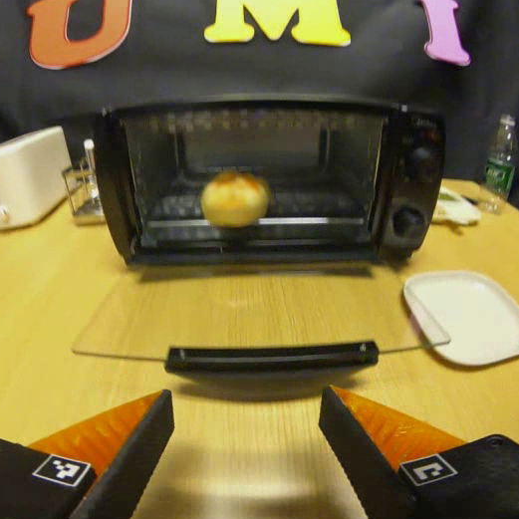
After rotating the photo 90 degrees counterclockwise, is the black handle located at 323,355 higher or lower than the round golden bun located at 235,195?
higher

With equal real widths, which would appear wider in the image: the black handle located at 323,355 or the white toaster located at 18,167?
the black handle

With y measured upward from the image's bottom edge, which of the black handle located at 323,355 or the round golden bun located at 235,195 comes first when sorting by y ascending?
the black handle

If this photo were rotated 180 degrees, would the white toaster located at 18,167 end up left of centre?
no

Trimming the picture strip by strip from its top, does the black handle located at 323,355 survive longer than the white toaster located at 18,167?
yes

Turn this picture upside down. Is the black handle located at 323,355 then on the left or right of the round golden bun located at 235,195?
left

